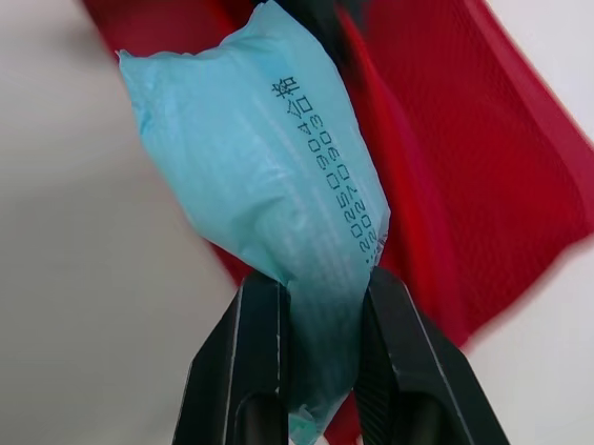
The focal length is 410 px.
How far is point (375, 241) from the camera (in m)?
0.078
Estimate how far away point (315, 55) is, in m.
0.086
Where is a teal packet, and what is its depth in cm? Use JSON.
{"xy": [266, 157], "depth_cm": 7.5}
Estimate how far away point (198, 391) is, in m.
0.061
